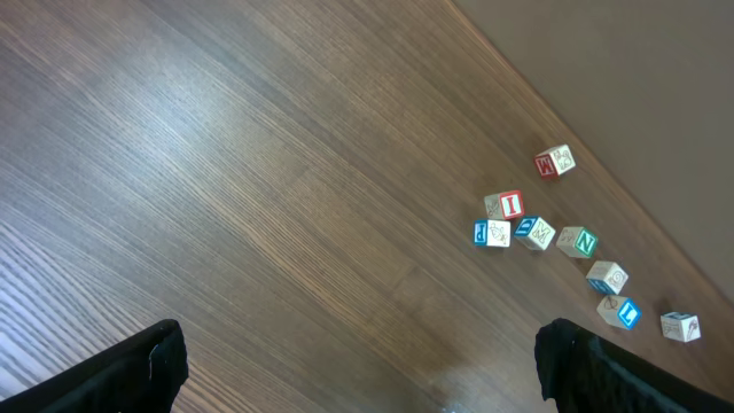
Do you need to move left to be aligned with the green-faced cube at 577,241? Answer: No.
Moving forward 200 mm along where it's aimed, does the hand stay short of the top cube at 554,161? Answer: Yes.
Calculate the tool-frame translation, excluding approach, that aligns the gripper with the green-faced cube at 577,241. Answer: Right 260 mm / down 168 mm.
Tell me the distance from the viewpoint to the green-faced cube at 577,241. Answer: 461 mm.
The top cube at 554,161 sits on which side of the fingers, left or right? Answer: Right.
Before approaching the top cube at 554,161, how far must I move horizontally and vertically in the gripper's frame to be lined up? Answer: Right 230 mm / down 78 mm.
